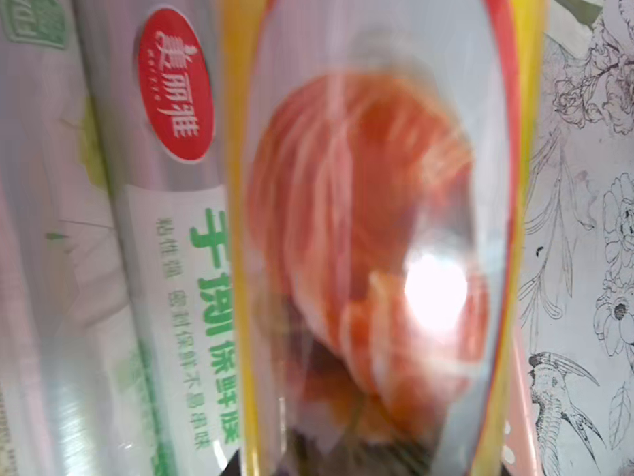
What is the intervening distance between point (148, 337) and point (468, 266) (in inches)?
5.61

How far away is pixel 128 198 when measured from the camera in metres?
0.171

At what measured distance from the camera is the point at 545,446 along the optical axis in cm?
34.7

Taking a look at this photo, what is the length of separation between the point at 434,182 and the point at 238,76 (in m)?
0.025

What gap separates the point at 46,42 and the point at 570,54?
39.7 cm

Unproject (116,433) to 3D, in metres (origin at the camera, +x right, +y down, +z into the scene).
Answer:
(-0.065, 0.060, 0.165)

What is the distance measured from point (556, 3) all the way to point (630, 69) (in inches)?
5.93

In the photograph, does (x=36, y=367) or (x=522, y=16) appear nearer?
(x=522, y=16)

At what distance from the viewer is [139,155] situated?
0.169 meters

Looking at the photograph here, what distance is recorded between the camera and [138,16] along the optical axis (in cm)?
16.7

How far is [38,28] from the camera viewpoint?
0.153m

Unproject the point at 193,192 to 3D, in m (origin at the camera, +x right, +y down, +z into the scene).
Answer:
(-0.044, -0.016, 0.174)

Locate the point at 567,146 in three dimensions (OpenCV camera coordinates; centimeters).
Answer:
(22.0, -7.5, 37.5)

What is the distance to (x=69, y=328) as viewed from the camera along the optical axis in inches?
6.22

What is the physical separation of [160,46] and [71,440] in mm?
126

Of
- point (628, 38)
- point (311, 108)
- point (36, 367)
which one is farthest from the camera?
point (628, 38)

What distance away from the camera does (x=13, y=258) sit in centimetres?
14.9

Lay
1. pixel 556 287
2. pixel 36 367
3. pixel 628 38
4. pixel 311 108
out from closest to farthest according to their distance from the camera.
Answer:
pixel 311 108, pixel 36 367, pixel 556 287, pixel 628 38

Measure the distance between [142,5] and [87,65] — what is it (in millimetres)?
27

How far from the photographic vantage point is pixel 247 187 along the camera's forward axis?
55 mm

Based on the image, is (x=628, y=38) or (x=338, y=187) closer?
(x=338, y=187)

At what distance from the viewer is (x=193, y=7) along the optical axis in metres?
0.176

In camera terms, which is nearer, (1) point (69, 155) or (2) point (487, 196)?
(2) point (487, 196)
